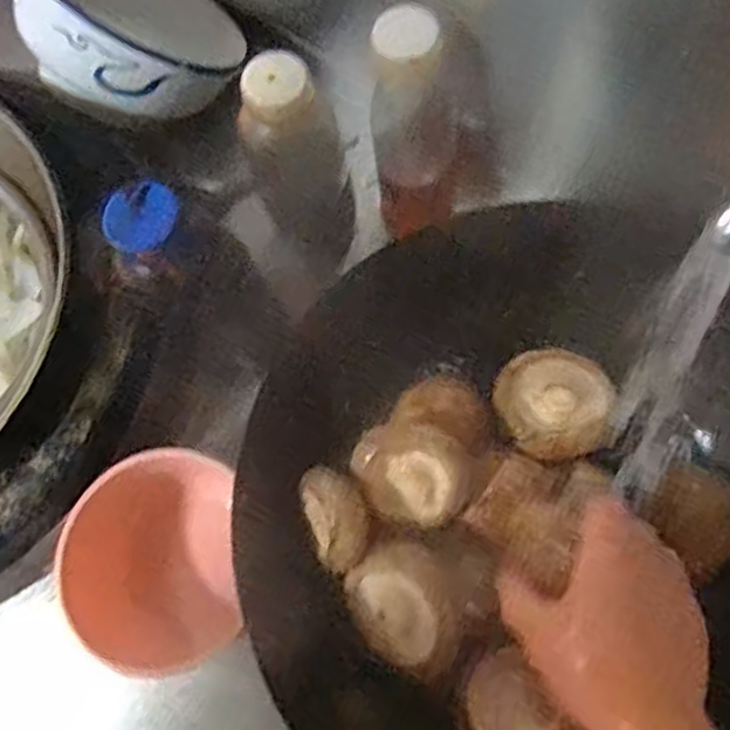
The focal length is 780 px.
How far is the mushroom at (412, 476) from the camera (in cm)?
44.6
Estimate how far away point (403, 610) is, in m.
0.42
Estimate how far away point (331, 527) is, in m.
0.43
